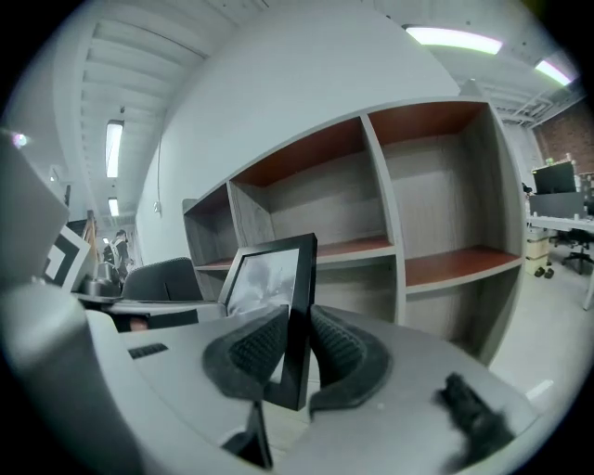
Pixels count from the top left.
Operator: I'm trying to figure out if pixel <358, 264> or pixel <190, 141> is closer to the camera. Which?
Robot: Pixel <358, 264>.
Operator: Need to know the nearer one: pixel <380, 277> or pixel <257, 198>.
Robot: Pixel <380, 277>.
Operator: Please tell me the depth of pixel <346, 198> as seen from the camera. Report lengths in cm.
Robot: Roughly 31.6 centimetres.
